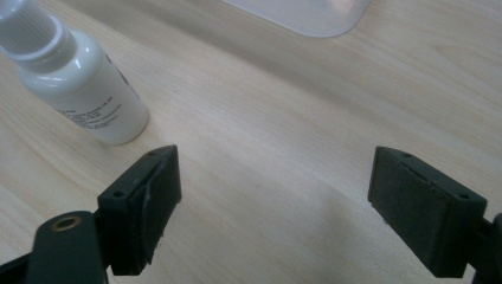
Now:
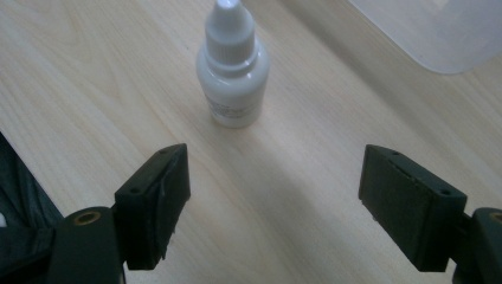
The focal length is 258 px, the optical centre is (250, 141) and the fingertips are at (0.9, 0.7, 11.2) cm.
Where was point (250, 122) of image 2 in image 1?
[137, 133]
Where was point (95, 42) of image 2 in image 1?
out of view
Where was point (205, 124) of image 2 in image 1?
[91, 149]
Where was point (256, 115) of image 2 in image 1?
[142, 124]
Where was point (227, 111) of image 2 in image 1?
[83, 119]
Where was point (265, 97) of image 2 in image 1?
[150, 104]
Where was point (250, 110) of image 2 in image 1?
[112, 112]
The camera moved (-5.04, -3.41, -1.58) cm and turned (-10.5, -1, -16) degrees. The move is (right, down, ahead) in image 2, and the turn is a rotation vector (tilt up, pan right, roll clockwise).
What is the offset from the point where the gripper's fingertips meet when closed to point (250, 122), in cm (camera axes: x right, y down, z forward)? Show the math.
Match in image 1: (137, 133)
Lens distortion: small
Without the rotation = (137, 133) rotated by (10.5, 1, 16) degrees = (152, 54)
Parallax in x = 152 - 250 = -98 px
Pixels from centre = 152 - 250 = -98 px
Depth = (focal length * move right - pixels from centre * move ahead) / parallax = (258 * (-5.04) - (-98) * (-1.58)) / (-98) = (-1300.32 - 154.84) / (-98) = -1455.16 / (-98) = 14.8 cm
Right of the camera = (x - centre x) * depth / focal length = (250 - 250) * 14.8 / 258 = 0.0 cm
Down from the camera = (y - centre y) * depth / focal length = (122 - 141) * 14.8 / 258 = -1.1 cm
From the fingertips = (right, down, depth) - fingertips = (0.0, -1.1, 14.8) - (0.9, 0.7, 11.2) = (-0.9, -1.8, 3.6) cm
Is that point where the fingertips would close? no
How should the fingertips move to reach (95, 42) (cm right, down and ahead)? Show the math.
Match in image 1: out of view, so can't triangulate
Depth ≈ 15.8 cm
Right of the camera ≈ -9.6 cm
Down from the camera ≈ -6.2 cm
From the fingertips = (right, down, depth) - fingertips = (-9.6, -6.2, 15.8) - (0.9, 0.7, 11.2) = (-10.5, -6.9, 4.6) cm
Is that point where the fingertips would close? no
